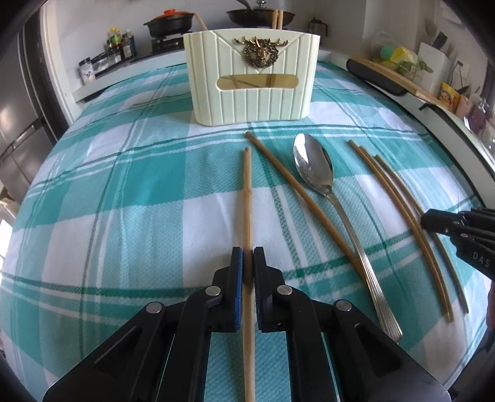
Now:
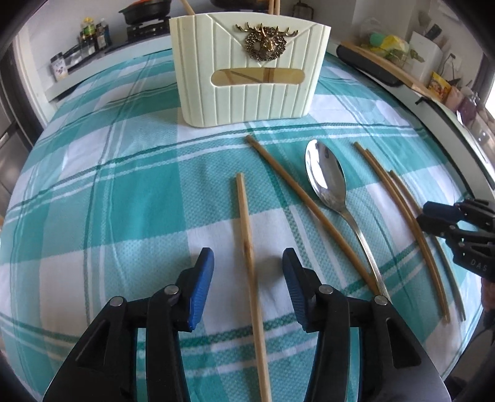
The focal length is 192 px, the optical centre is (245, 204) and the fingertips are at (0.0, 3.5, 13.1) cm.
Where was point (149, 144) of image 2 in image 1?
[165, 137]
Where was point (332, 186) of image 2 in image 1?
[318, 171]
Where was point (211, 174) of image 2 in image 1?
[212, 160]
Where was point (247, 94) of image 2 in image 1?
[247, 97]
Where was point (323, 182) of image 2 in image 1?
[309, 168]
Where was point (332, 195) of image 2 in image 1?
[318, 180]
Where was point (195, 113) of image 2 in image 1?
[204, 113]
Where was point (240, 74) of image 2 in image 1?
[246, 83]
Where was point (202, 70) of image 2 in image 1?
[209, 77]
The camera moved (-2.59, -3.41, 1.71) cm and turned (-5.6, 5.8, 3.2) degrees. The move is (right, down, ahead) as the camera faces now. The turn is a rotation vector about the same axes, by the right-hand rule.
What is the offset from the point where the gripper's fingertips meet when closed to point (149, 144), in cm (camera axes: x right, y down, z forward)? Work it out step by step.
Same point in image 1: (165, 137)
Lens distortion: large, but it mostly cancels out here
Corrected for the turn = (165, 137) rotated by (5.6, -5.8, -3.2) degrees = (133, 117)
Shift in y = 117 - 144 = -27 px
Pixels from centre = 117 - 204 = -87 px
Depth = (focal length × move down - pixels from centre × move ahead) / shift = (192 × (-3.41) - (-87) × 1.71) / (-27) = (-654.72 - (-148.77)) / (-27) = -505.95 / (-27) = 18.7 cm
Right of the camera ≈ -10.7 cm
Down from the camera ≈ -6.7 cm
Offset = (right, down, depth) - fingertips = (-10.7, -6.7, 18.7) - (0.0, 3.5, 13.1) = (-10.7, -10.2, 5.6) cm
If I closed now, would that point be between the fingertips? no
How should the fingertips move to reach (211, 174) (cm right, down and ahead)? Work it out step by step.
Same point in image 1: (212, 160)
Lens distortion: small
Corrected for the turn = (212, 160) rotated by (5.6, -5.8, -3.2) degrees = (187, 141)
Shift in y = 141 - 174 = -33 px
Pixels from centre = 141 - 204 = -63 px
Depth = (focal length × move down - pixels from centre × move ahead) / shift = (192 × (-3.41) - (-63) × 1.71) / (-33) = (-654.72 - (-107.73)) / (-33) = -546.99 / (-33) = 16.6 cm
Right of the camera = (x - centre x) × depth / focal length = (211 - 245) × 16.6 / 192 = -2.9 cm
Down from the camera = (y - centre y) × depth / focal length = (174 - 204) × 16.6 / 192 = -2.6 cm
Offset = (right, down, depth) - fingertips = (-2.9, -2.6, 16.6) - (0.0, 3.5, 13.1) = (-2.9, -6.1, 3.5) cm
If I closed now, would that point be between the fingertips? no
